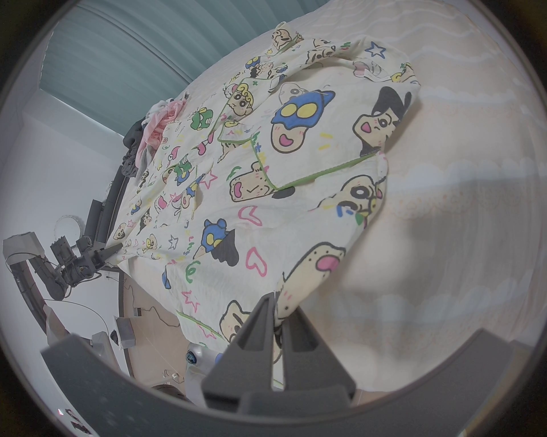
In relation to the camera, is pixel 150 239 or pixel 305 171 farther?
pixel 150 239

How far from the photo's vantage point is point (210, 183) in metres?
0.15

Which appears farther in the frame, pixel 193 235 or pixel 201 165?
pixel 201 165

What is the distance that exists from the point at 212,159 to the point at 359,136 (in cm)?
17.1

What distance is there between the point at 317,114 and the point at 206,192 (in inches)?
5.14

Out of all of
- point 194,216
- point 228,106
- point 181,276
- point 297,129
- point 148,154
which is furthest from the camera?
point 148,154

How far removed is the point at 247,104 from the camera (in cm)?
17.4

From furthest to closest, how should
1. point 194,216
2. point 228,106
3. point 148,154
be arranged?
point 148,154 → point 228,106 → point 194,216

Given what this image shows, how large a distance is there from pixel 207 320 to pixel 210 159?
0.614ft

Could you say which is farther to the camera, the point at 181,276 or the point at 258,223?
the point at 181,276

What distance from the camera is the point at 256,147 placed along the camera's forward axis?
0.367ft

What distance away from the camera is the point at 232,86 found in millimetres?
222

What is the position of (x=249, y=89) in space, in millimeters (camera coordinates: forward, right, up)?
(163, -33, 178)

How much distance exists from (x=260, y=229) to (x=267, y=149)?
60 millimetres

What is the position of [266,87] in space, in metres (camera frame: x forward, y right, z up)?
(0.160, -0.009, 0.177)

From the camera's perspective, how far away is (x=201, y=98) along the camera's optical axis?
382mm

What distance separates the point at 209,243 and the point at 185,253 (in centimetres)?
4.6

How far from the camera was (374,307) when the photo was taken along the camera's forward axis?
2.51 inches

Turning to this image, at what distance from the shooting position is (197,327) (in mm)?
109

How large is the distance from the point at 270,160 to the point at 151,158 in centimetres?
59.1

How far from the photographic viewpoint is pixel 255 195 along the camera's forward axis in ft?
0.37

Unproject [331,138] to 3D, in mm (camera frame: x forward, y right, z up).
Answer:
(82, 36, 50)

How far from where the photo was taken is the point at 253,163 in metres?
0.12
